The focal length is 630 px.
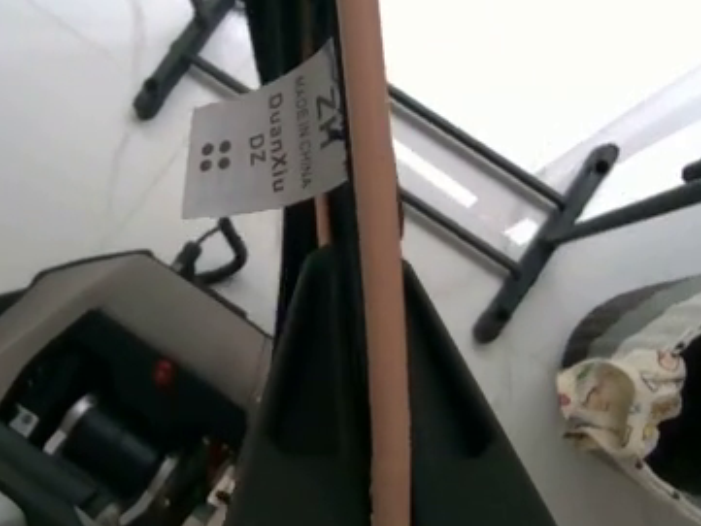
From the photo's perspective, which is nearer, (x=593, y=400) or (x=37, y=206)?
(x=593, y=400)

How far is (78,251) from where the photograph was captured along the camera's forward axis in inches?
42.21

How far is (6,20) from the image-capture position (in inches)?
42.88

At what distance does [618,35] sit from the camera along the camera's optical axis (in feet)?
3.799

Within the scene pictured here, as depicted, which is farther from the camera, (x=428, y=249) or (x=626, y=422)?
(x=428, y=249)

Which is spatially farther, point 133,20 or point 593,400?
point 133,20

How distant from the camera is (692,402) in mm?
1113

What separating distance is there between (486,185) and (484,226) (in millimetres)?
72

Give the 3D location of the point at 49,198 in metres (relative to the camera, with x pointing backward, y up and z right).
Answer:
(-1.075, 0.113, -0.530)

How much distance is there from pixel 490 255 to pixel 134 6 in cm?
76.5

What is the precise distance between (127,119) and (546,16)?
2.501ft

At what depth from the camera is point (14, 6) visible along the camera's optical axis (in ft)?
3.582

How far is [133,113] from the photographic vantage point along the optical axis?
3.600 ft

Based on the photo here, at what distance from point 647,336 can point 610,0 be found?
26.71 inches

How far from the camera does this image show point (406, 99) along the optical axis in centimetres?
110.4

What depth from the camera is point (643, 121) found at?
1.153 m

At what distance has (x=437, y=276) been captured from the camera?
1.118m

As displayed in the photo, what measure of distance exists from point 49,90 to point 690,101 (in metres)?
1.130

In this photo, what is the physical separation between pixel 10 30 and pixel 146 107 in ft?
0.977

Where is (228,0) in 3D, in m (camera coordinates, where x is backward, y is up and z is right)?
(-1.102, 0.459, -0.216)

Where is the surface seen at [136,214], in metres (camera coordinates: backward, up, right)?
(-1.087, 0.085, -0.376)
